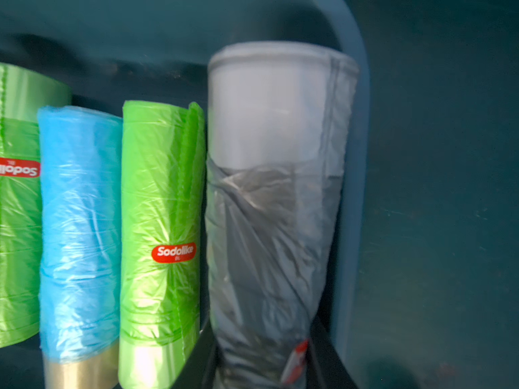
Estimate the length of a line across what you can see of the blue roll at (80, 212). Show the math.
True size ≈ 12.2 cm
Edges: (79, 107), (82, 360)
Apparent size = √((82 − 79)² + (360 − 107)²) = 253 px
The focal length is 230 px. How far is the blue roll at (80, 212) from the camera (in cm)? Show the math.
Distance = focal length × true size / apparent size = 230 × 12.2 / 253 = 11.1 cm
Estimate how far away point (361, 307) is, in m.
0.153
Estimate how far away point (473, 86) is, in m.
0.139
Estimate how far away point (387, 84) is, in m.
0.143
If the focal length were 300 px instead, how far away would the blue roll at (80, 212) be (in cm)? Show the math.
Distance = focal length × true size / apparent size = 300 × 12.2 / 253 = 14.5 cm
